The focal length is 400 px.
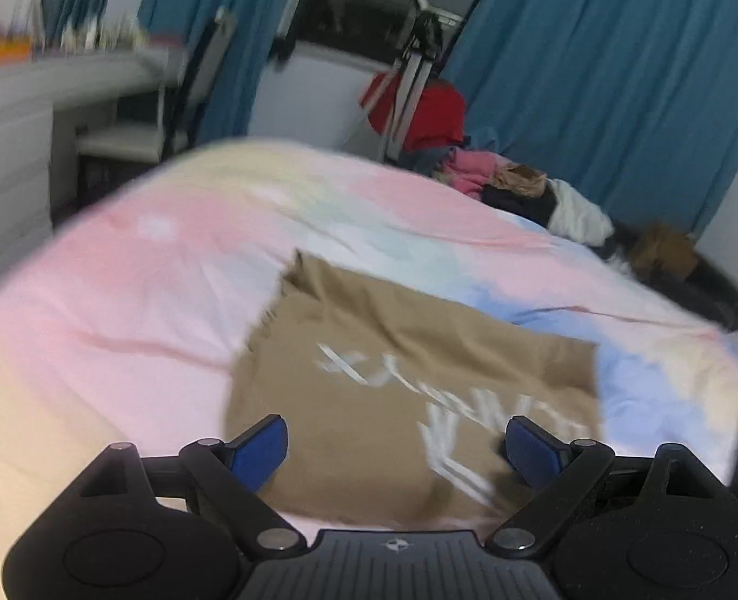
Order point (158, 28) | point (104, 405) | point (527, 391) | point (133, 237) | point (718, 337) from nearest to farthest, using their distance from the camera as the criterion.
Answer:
point (104, 405), point (527, 391), point (133, 237), point (718, 337), point (158, 28)

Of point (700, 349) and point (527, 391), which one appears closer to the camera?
point (527, 391)

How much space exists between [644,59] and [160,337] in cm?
207.8

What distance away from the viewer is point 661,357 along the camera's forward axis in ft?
1.786

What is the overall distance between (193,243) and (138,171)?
1.156m

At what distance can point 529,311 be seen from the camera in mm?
495

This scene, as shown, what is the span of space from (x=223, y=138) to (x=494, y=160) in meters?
1.188

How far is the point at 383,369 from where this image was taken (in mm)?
260

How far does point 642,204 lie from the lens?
1.681m

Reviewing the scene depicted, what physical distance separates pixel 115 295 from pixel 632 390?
0.581 meters

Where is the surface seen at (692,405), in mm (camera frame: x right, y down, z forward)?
(495, 156, 459)

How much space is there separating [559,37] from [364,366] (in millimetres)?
1775

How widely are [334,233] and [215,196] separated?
0.156m

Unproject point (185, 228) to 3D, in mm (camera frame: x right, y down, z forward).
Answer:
(-193, -76, 389)

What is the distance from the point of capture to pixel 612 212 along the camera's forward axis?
172.3 cm

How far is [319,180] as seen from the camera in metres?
0.596

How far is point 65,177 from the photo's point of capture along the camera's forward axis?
136.1 centimetres

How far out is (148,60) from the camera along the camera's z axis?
1156 mm

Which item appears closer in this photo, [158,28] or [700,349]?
[700,349]

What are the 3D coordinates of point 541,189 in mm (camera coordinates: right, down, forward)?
(606, -403, 1315)

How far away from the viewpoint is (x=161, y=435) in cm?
20.7

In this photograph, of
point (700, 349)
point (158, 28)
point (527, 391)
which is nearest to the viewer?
point (527, 391)

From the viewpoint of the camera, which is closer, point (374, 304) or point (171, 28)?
point (374, 304)
